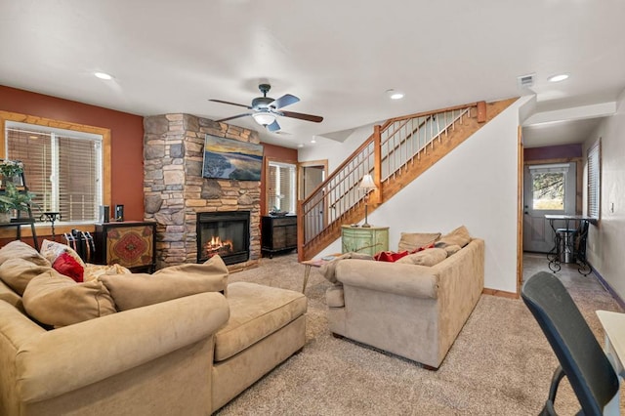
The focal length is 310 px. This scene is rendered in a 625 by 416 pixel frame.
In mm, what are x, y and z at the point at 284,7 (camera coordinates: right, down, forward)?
(-191, -1379, 2098)

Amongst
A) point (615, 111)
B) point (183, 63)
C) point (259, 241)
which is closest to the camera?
point (183, 63)

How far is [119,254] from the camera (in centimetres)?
407

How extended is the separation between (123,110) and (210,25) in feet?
9.50

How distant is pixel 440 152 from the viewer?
4332 mm

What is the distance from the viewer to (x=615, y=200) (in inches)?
147

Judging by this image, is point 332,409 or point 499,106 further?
point 499,106

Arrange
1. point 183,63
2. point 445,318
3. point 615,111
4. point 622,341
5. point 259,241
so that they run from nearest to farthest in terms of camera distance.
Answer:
point 622,341, point 445,318, point 183,63, point 615,111, point 259,241

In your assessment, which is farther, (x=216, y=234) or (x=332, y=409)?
(x=216, y=234)

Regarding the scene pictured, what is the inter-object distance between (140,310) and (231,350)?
24.0 inches

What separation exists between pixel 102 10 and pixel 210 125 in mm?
2781

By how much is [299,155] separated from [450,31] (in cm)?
534

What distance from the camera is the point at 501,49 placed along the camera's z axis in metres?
2.65

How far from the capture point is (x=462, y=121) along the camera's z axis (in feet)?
13.7

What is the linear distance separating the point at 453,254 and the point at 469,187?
67.2 inches

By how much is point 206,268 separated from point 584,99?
479cm

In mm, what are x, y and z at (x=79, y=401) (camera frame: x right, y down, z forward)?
(-859, 715, 1126)

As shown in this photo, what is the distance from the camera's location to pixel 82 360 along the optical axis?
1068 mm

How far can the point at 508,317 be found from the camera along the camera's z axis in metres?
3.12

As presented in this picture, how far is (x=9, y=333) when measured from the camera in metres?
1.10

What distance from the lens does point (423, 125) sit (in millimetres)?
4883

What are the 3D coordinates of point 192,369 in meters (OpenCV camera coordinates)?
(-0.60, 0.81, 1.52)

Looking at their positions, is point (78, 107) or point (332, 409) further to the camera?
point (78, 107)
